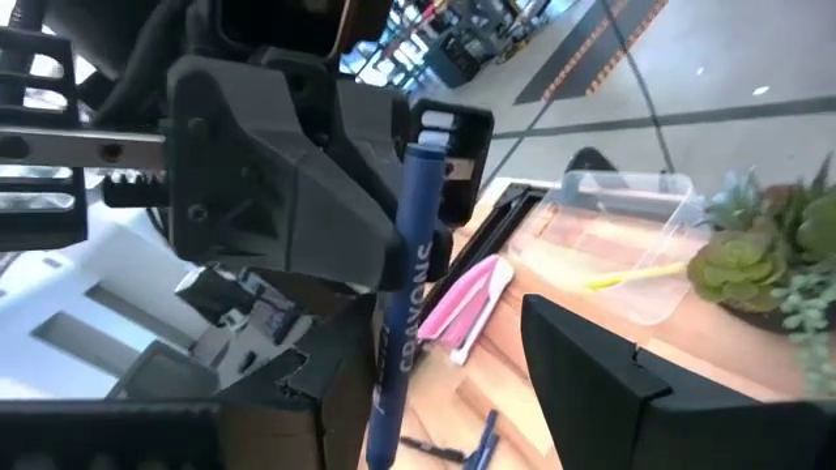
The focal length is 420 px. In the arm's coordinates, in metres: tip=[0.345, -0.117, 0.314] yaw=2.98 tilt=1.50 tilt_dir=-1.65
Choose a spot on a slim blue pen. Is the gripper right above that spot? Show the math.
Slim blue pen: at (413, 261)
Spot straight below the gripper: (454, 310)
Error right in the picture ≈ 0.008 m (measured in the arm's xy plane; from this camera angle, the point appears left of the landing spot)
Error up in the picture ≈ -0.013 m (measured in the arm's xy plane; from this camera angle, the point appears above the landing spot)
Picture right, in the arm's axes = (cos(yaw), sin(yaw)) = (cos(2.98), sin(2.98)) = (-0.987, 0.161)
Picture up, in the arm's axes = (-sin(yaw), cos(yaw)) = (-0.161, -0.987)
Move = error right × picture right + error up × picture up = 0.008 × (-0.987, 0.161) + (-0.013) × (-0.161, -0.987) = (-0.006, 0.014) m
New position = tip + move = (0.345, -0.117) + (-0.006, 0.014) = (0.339, -0.103) m
Length of the move = √((-0.006)² + 0.014²) = 0.015 m
Lined up (within 0.02 m)? 0.015 < 0.02, so yes
